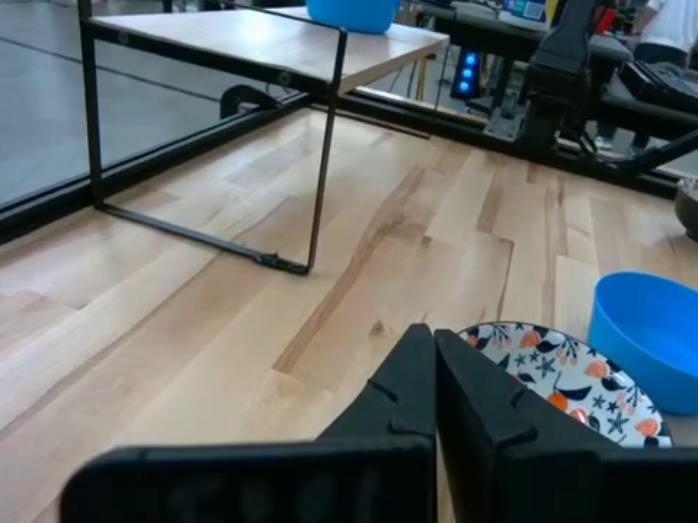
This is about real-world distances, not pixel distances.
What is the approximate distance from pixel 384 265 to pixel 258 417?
0.623ft

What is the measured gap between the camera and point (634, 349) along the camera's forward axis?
295 mm

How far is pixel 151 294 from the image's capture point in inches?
14.05

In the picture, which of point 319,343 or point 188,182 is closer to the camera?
point 319,343

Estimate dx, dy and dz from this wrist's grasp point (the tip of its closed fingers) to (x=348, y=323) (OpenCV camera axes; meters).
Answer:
(-0.021, 0.026, 0.247)

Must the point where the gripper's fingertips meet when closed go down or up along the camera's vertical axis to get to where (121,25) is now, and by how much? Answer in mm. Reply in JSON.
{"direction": "up", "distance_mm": 195}

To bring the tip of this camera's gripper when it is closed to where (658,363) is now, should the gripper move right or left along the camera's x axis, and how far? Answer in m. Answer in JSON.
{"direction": "right", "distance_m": 0.182}

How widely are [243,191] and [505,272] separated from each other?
281 millimetres

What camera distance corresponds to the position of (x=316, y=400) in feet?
0.961

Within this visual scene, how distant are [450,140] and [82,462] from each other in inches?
24.83

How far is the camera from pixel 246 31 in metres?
0.427

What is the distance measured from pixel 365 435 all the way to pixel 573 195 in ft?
2.114

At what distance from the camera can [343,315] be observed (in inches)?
14.20

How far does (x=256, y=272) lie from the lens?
0.393m

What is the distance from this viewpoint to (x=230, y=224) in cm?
45.1

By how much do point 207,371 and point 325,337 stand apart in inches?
3.20

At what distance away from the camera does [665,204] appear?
25.11 inches

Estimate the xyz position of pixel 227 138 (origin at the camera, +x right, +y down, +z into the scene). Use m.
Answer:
(-0.152, -0.156, 0.615)

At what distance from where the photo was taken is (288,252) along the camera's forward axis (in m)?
0.424

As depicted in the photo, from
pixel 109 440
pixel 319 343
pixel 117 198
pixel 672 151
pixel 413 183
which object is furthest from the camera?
pixel 672 151

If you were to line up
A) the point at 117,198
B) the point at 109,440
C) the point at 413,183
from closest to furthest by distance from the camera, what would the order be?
the point at 109,440 < the point at 117,198 < the point at 413,183

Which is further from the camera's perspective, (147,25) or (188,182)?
(188,182)

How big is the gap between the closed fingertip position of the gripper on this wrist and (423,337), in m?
0.014

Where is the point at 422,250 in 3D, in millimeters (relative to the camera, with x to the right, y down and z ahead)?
(72, -11, 454)

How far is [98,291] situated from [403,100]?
614mm

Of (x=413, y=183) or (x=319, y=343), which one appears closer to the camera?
(x=319, y=343)

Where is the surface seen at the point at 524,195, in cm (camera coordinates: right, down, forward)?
(22.9, -8.6, 59.5)
